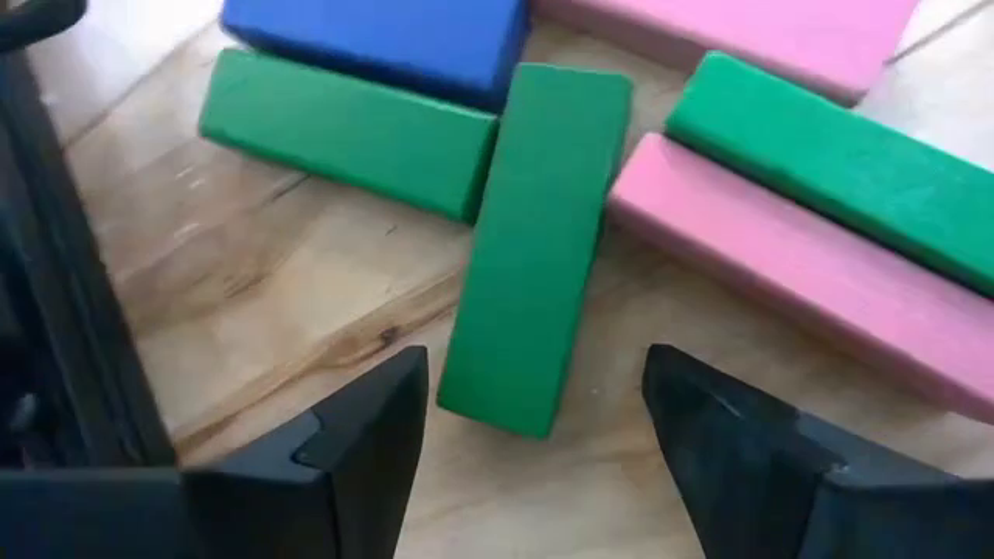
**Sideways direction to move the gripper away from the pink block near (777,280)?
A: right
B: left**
B

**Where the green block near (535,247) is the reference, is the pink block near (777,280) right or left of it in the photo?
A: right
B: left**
A

